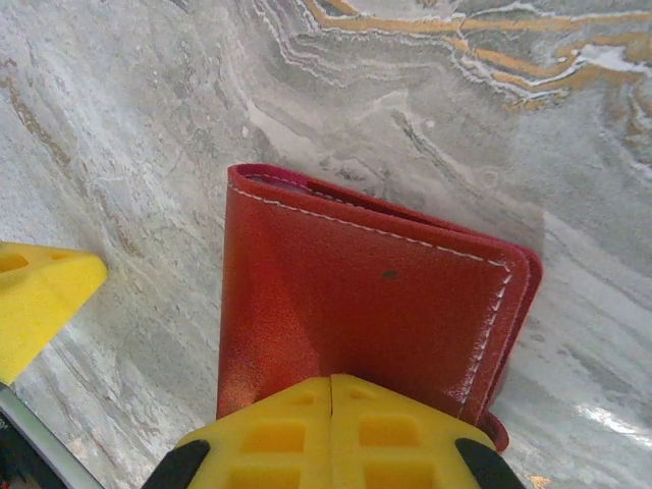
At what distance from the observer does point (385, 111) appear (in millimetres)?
90

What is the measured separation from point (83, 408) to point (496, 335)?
0.23 metres

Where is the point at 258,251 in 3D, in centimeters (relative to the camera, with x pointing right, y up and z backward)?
(-1.6, -0.1, -9.4)

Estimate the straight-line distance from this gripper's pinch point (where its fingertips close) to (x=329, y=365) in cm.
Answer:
0.7

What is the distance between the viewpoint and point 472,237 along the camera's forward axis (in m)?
0.07

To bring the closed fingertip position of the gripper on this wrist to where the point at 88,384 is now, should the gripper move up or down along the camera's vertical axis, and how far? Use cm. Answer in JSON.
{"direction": "down", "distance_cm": 3.8}

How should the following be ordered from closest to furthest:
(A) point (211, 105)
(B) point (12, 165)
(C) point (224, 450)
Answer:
1. (C) point (224, 450)
2. (A) point (211, 105)
3. (B) point (12, 165)

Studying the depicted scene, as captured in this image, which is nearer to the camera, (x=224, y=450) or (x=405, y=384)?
(x=224, y=450)

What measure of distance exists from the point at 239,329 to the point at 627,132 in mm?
94

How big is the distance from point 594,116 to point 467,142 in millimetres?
22

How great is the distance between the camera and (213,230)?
12.9 cm

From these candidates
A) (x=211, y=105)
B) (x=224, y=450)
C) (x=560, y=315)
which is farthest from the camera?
(x=211, y=105)

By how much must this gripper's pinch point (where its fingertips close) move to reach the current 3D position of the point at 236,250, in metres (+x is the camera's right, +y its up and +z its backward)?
(-0.023, 0.034, -0.005)

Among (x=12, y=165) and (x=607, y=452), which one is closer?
(x=607, y=452)

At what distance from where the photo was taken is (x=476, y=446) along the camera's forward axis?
0.06 metres

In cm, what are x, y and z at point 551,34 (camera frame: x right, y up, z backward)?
(4.0, 3.8, -7.1)

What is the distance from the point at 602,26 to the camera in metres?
0.07

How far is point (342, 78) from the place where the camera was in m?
0.09

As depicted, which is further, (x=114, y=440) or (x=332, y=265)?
(x=114, y=440)

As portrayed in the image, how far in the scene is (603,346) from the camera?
79 mm

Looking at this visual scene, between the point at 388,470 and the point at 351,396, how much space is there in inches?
0.88

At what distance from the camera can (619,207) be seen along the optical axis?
0.07 metres

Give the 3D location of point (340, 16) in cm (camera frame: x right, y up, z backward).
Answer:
(0.3, 5.2, -9.1)

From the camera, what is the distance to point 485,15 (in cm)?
7.6

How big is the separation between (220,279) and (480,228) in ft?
0.28

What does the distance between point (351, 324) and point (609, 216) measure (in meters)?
0.05

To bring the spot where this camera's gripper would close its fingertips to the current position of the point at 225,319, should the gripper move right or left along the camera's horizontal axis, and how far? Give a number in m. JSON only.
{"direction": "left", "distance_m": 0.030}
